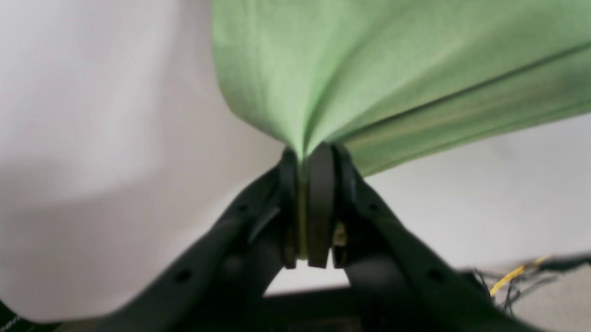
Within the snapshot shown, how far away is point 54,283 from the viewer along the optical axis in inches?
10.19

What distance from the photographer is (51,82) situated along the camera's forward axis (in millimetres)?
212

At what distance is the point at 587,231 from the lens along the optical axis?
0.144 metres

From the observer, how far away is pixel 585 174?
0.457 feet

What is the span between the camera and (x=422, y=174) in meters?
0.161

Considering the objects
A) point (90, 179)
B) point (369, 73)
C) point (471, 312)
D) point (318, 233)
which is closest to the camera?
point (471, 312)

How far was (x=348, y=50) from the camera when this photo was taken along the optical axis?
0.425ft

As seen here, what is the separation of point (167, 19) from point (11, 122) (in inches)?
6.11

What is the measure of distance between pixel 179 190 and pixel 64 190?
3.92 inches

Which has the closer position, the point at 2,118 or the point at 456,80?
the point at 456,80

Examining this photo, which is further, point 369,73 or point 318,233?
point 369,73

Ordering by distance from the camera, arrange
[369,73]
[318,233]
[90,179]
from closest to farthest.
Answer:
[318,233] < [369,73] < [90,179]

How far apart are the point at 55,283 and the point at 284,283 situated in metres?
0.211

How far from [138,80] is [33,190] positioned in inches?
5.41

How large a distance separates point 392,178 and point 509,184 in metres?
0.061

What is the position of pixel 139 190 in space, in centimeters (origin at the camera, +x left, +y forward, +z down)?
(11.1, 21.5, 1.8)

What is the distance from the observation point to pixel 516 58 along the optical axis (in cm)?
12.5

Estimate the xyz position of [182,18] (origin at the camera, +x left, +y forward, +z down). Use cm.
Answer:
(6.5, 17.7, -8.5)

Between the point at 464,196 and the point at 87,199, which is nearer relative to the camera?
the point at 464,196

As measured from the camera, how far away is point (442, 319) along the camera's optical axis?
0.163 ft

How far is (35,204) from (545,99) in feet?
1.140

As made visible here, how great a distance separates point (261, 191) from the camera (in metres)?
0.096

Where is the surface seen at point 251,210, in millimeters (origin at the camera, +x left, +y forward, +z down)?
(13, 87, 13)
